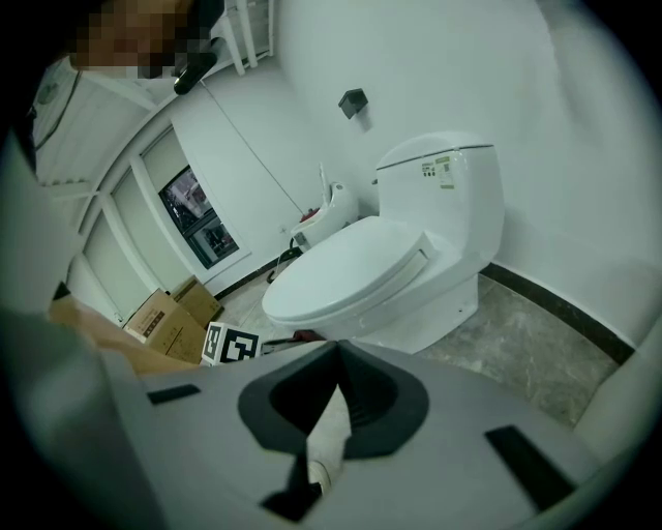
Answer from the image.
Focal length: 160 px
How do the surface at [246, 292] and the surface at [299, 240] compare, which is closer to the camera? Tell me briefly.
Going with the surface at [299, 240].
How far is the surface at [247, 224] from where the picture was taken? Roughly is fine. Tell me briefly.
About 1.8 meters from the camera.
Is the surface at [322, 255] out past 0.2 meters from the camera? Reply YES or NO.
YES
